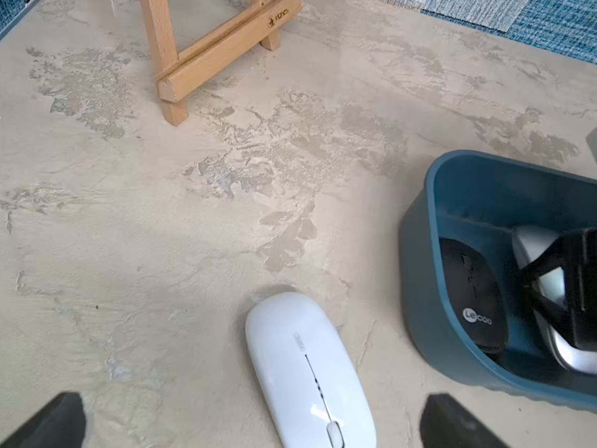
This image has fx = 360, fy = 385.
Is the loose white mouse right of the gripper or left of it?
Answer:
right
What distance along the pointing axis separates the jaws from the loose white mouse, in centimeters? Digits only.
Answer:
7.9
